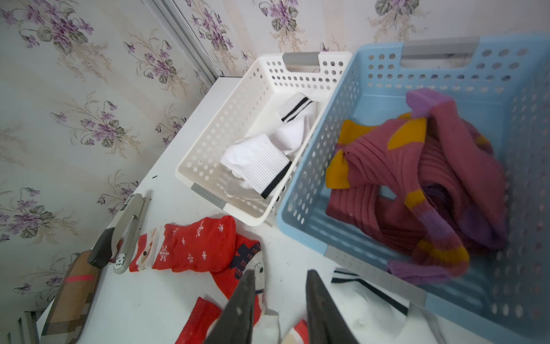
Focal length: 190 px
> What is the up/down distance the TCP must travel in the tool frame to align with the blue basket at (495,301)? Give it in centimeters.
Down: 8.4 cm.
> how far is the white basket at (247,116) off the gripper centerline, left or right? Give it in centimeters.
Left: 6.9 cm.
> How much more forward travel do the fingers need to be level with the blue basket at (495,301)? Give it in centimeters.
4.2 cm.
> Determine the axial distance between the fingertips and the white basket at (247,116). Give it in centimeters.
37.4 cm.
> The gripper needs to line up with the blue basket at (495,301); what side-to-side move does that take? Give it in centimeters.
Right: 19.2 cm.
